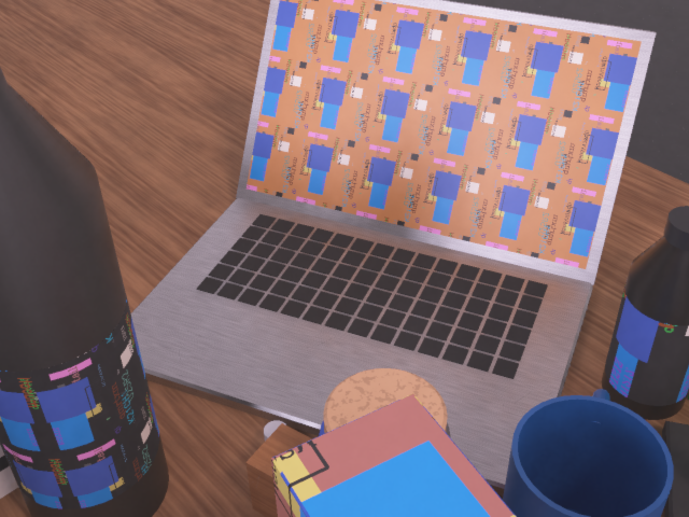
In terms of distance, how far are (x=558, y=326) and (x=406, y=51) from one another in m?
0.27

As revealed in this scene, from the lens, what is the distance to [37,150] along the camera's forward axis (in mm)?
379

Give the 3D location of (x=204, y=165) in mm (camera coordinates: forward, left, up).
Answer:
(853, 142, 94)

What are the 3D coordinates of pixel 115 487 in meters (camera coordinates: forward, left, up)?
(0.494, 0.133, -0.133)

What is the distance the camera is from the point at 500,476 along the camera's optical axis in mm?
537

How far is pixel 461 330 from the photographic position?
2.102ft

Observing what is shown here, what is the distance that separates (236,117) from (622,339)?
0.52m

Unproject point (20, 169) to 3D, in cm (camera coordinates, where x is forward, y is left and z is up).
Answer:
(37.3, 14.2, 3.9)

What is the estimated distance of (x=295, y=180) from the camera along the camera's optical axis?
0.76 meters

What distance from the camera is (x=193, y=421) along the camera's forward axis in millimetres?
593

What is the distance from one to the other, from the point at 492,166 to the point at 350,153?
0.417ft

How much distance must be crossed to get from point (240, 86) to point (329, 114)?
270 mm

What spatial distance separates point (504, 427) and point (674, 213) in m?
0.18

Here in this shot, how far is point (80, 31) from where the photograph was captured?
111.1 cm

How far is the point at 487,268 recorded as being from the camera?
2.292 ft

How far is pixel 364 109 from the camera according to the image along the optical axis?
0.74 m

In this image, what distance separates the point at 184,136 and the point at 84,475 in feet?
1.61

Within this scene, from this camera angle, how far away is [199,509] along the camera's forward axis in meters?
0.54
